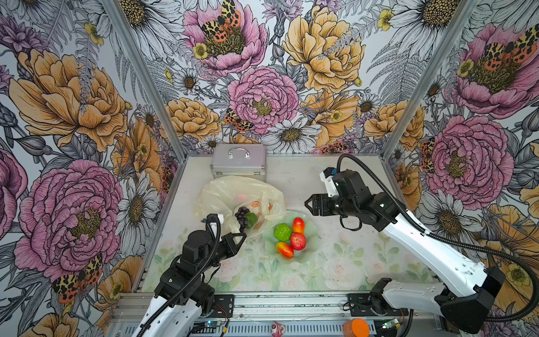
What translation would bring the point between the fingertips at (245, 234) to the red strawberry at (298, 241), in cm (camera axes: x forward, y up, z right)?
10.3, -5.8, 19.6
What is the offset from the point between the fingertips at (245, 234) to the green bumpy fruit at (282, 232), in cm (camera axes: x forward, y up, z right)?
13.3, -2.7, 13.4
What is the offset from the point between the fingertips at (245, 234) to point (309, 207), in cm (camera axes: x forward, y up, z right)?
-5.4, 10.1, 21.5
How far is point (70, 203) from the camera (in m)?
0.591
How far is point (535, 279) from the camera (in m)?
0.395
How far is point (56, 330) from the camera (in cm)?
55.0
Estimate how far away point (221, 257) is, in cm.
63.5
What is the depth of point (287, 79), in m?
0.952
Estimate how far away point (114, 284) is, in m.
0.746
